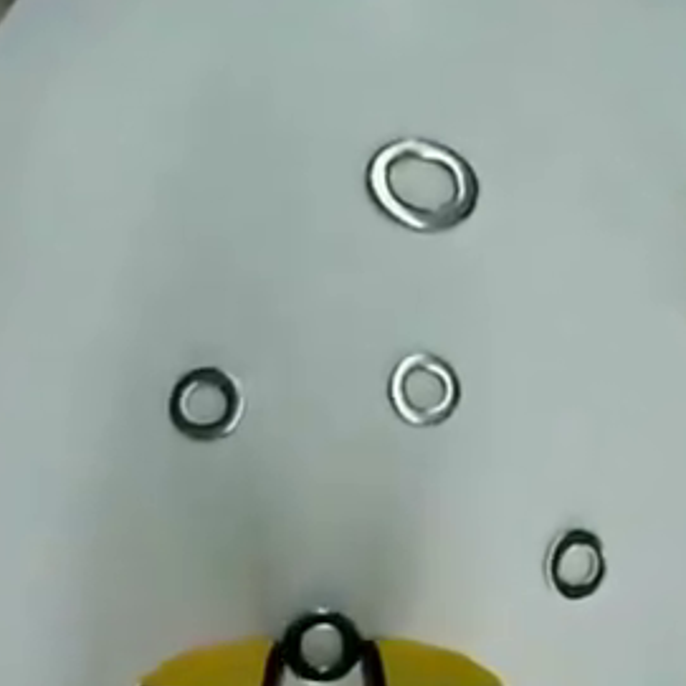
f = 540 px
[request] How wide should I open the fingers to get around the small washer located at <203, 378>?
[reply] Approximately 18 mm.
